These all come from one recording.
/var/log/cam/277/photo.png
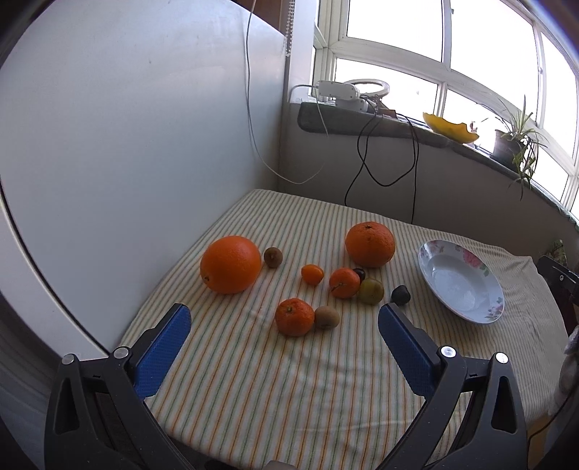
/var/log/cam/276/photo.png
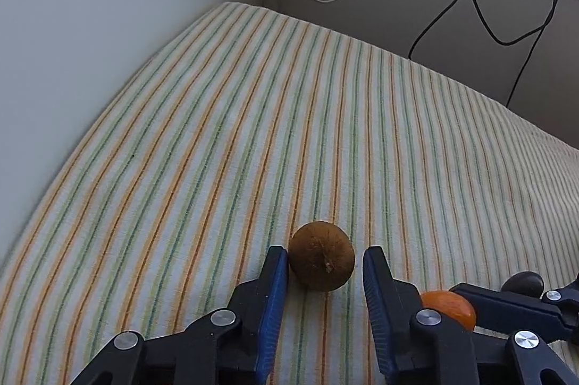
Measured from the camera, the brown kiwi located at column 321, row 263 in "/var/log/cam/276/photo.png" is 11 centimetres away.
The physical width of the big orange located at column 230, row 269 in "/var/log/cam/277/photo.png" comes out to 7 centimetres.
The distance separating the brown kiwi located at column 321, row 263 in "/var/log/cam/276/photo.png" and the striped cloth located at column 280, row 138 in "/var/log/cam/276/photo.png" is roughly 8 centimetres.
